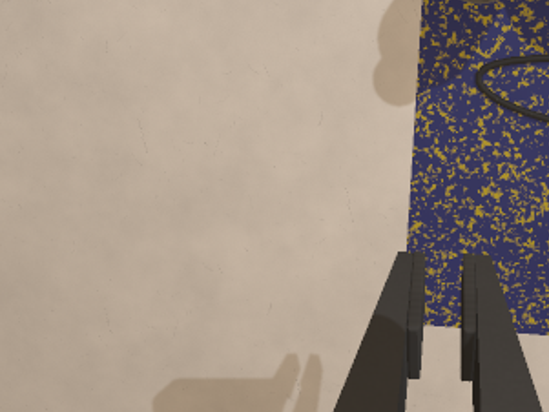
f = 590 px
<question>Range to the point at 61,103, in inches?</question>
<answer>About 18.5 inches.</answer>
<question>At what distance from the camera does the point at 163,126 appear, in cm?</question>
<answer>About 45.1 centimeters.</answer>
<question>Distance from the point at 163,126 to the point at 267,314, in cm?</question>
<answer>About 15.6 centimeters.</answer>
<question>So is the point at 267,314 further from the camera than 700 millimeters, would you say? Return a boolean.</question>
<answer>False</answer>
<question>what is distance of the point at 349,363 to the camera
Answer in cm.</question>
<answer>About 46.1 centimeters.</answer>
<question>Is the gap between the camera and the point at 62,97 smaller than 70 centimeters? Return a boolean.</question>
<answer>True</answer>
